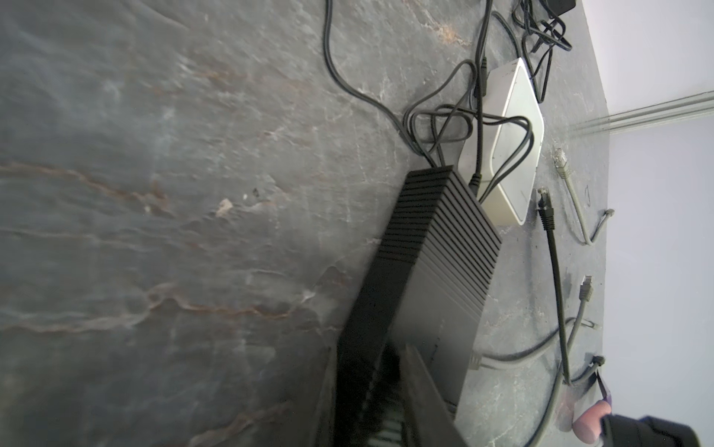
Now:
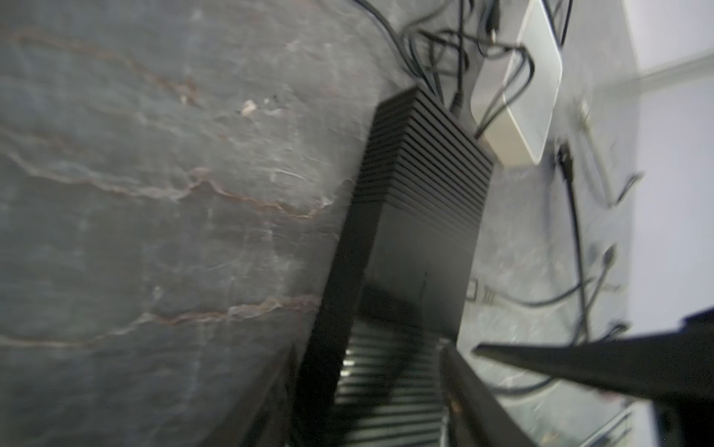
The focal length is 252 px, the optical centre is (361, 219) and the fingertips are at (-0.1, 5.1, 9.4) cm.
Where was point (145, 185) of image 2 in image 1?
[94, 316]
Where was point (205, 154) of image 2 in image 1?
[171, 267]
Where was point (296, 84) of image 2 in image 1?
[279, 174]
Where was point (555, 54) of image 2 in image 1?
[537, 112]
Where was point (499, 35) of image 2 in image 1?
[486, 98]
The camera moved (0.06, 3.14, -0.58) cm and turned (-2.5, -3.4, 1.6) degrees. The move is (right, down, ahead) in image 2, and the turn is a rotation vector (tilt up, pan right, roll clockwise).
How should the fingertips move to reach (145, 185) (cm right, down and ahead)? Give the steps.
In image 1: (94, 316)
Lens distortion: small
With the camera's turn undone = (94, 316) rotated by (2.5, 3.4, -1.6) degrees = (130, 305)
Shift in y = 305 - 185 = 120 px
Pixels from centre = 305 - 219 = 86 px
Depth = (focal length · move down - pixels from centre · move ahead) / shift = (252 · 3.14 - 86 · (-0.58)) / 120 = (791.28 - (-49.88)) / 120 = 841.16 / 120 = 7.0 cm
Right of the camera = (x - centre x) · depth / focal length = (145 - 361) · 7.0 / 252 = -6.0 cm
Down from the camera = (y - centre y) · depth / focal length = (185 - 219) · 7.0 / 252 = -0.9 cm
Offset = (right, down, depth) - fingertips = (-6.0, -0.9, 7.0) - (-0.1, 5.1, 9.4) = (-5.9, -6.0, -2.4) cm
Is that point where the fingertips would close? no
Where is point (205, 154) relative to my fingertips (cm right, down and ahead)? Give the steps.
In image 1: (171, 267)
Lens distortion: small
With the camera's turn undone = (171, 267) rotated by (2.5, 3.4, -1.6) degrees = (196, 259)
Shift in y = 259 - 154 = 105 px
Pixels from centre = 259 - 219 = 40 px
Depth = (focal length · move down - pixels from centre · move ahead) / shift = (252 · 3.14 - 40 · (-0.58)) / 105 = (791.28 - (-23.2)) / 105 = 814.48 / 105 = 7.8 cm
Right of the camera = (x - centre x) · depth / focal length = (205 - 361) · 7.8 / 252 = -4.8 cm
Down from the camera = (y - centre y) · depth / focal length = (154 - 219) · 7.8 / 252 = -2.0 cm
Offset = (right, down, depth) - fingertips = (-4.8, -2.0, 7.8) - (-0.1, 5.1, 9.4) = (-4.7, -7.1, -1.6) cm
Is that point where the fingertips would close? no
